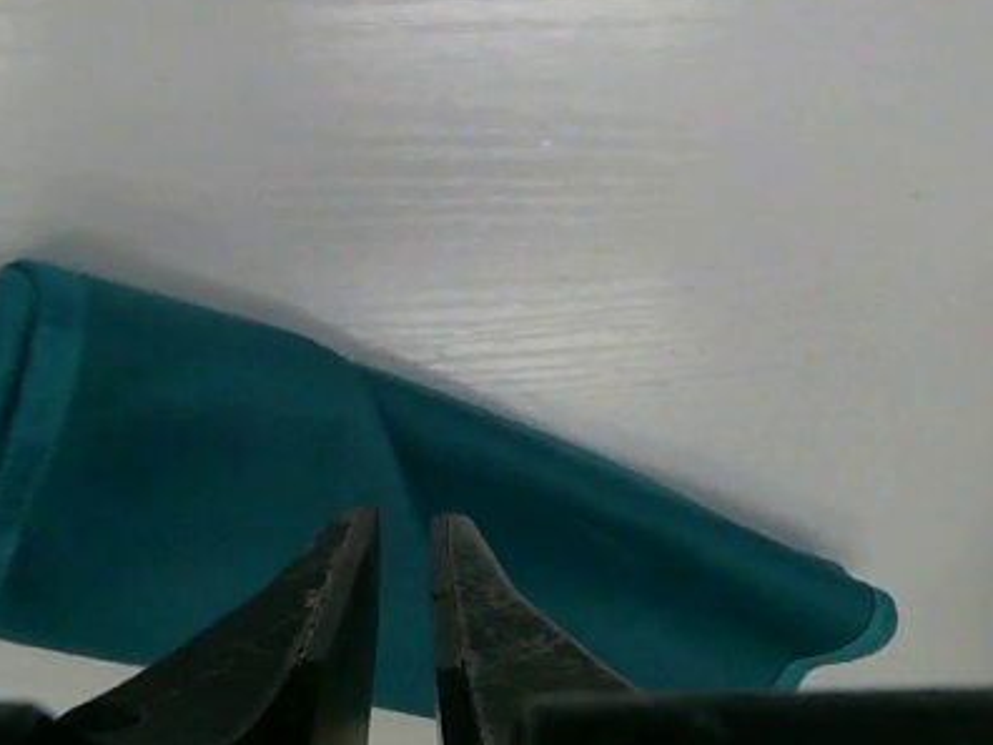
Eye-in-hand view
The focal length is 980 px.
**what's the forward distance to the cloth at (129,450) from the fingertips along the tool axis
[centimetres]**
The forward offset of the cloth at (129,450) from the gripper's fingertips along the tool axis is 3.3 centimetres.

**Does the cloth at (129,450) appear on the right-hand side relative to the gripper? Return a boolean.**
False

